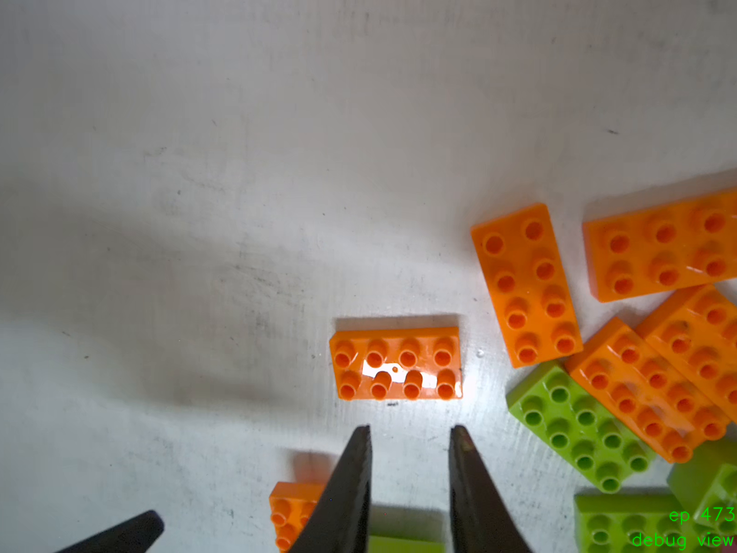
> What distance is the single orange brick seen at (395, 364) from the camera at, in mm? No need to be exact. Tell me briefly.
The single orange brick seen at (395, 364) sits about 151mm away.
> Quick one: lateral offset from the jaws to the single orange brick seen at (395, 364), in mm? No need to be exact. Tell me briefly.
Around 5mm to the left.
